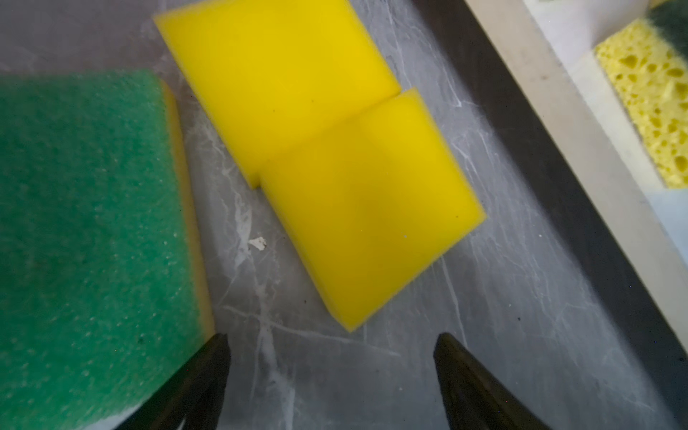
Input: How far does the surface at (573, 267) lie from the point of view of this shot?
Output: 169 mm.
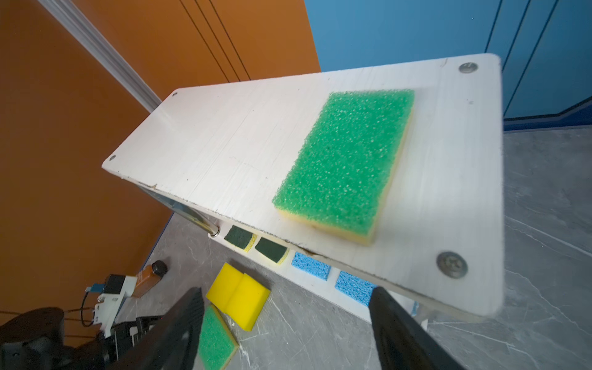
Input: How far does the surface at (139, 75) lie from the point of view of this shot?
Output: 688 mm.
